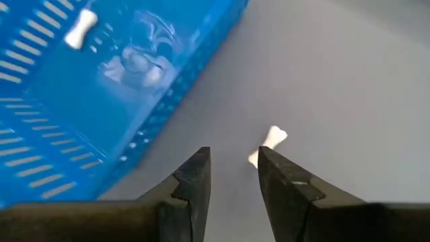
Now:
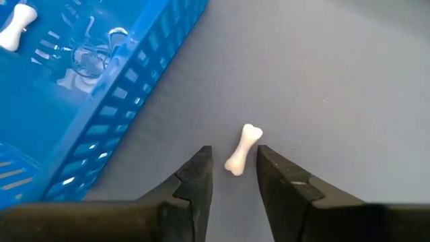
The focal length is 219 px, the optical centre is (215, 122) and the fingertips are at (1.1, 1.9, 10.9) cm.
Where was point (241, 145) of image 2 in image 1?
[267, 143]
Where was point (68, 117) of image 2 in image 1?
[122, 110]
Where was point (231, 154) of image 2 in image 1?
[254, 150]
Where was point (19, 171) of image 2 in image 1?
[88, 155]
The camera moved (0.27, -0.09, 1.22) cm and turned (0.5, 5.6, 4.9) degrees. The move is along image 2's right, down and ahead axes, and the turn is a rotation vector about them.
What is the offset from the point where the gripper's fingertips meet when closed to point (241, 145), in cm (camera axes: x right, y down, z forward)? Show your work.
In image 1: (267, 143)
Lens distortion: small
Without the rotation = (267, 143) rotated by (-0.5, -5.6, -4.9) degrees = (247, 141)
Parallax in x = 247 - 241 = 6 px, too small to triangulate
Estimated depth ≈ 9.9 cm
Right of the camera = (x - centre x) × depth / focal length = (241 - 215) × 9.9 / 219 = 1.2 cm
Down from the camera = (y - centre y) × depth / focal length = (145 - 122) × 9.9 / 219 = 1.0 cm
Offset = (right, down, depth) - fingertips = (1.2, 1.0, 9.9) - (1.1, 1.9, 10.9) = (0.1, -0.9, -1.0) cm
Would the fingertips close on that exact spot? maybe
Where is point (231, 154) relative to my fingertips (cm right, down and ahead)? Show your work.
In image 1: (254, 150)
Lens distortion: small
Without the rotation = (254, 150) rotated by (-0.5, -5.6, -4.9) degrees = (235, 149)
Parallax in y = 149 - 154 = -5 px, too small to triangulate
Estimated depth ≈ 10.0 cm
Right of the camera = (x - centre x) × depth / focal length = (231 - 215) × 10.0 / 219 = 0.7 cm
Down from the camera = (y - centre y) × depth / focal length = (154 - 122) × 10.0 / 219 = 1.5 cm
Offset = (right, down, depth) - fingertips = (0.7, 1.5, 10.0) - (1.1, 1.9, 10.9) = (-0.4, -0.4, -0.9) cm
Would the fingertips close on that exact spot? yes
